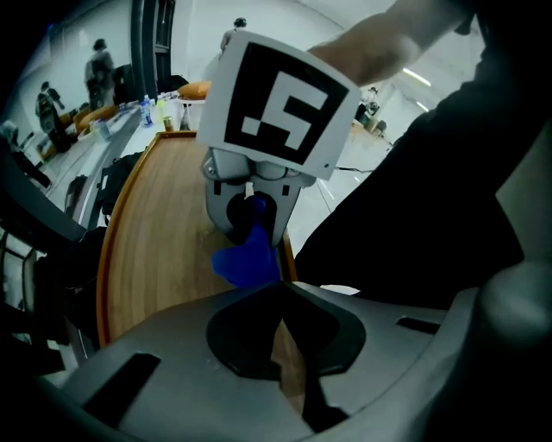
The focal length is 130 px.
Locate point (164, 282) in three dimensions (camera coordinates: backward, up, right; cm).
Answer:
(-13.1, -8.5, -15.6)

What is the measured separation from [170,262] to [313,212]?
51.25 inches

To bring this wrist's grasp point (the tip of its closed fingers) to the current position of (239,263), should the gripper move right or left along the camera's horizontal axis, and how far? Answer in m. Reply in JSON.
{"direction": "left", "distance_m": 0.052}

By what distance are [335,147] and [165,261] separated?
9.46 inches

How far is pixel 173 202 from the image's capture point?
184 millimetres

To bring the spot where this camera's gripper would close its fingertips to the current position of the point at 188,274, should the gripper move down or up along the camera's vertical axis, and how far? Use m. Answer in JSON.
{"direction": "down", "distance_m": 0.022}

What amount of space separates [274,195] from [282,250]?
3.92 inches

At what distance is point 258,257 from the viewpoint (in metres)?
0.140

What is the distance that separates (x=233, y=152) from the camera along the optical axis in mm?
88

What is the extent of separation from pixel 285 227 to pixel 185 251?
0.146 metres

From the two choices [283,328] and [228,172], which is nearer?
[228,172]

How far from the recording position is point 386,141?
139.65 inches

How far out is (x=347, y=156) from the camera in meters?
2.142

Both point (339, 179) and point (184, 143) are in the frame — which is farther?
point (339, 179)

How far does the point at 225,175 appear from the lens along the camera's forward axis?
9.6 centimetres

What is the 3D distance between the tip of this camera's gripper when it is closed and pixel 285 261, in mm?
85

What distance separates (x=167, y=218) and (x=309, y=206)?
4.255ft

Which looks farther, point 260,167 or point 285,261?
point 285,261

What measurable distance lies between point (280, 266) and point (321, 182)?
5.097 feet

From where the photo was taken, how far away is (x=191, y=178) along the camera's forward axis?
216mm

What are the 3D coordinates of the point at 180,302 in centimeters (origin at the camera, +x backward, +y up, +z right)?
(-12.9, -10.8, -12.9)

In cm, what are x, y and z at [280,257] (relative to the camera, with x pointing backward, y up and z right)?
(-20.1, -6.0, 0.2)

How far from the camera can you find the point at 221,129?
7.1cm

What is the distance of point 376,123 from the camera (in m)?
3.458

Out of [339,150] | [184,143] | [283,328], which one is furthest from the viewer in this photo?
[184,143]

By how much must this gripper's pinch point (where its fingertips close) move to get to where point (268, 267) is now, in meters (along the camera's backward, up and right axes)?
(-0.034, -0.001, -0.021)

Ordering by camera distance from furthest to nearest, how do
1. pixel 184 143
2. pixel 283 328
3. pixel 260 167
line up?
1. pixel 184 143
2. pixel 283 328
3. pixel 260 167
